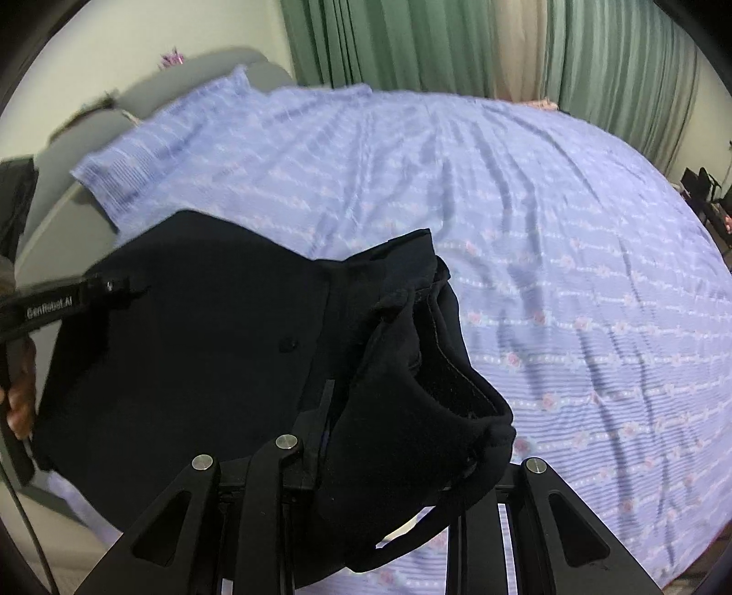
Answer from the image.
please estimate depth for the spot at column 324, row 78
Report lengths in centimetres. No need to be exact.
149

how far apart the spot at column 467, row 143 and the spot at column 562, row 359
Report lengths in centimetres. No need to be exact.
57

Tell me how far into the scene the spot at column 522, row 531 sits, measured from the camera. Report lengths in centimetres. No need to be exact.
5

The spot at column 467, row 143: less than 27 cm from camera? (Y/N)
N.

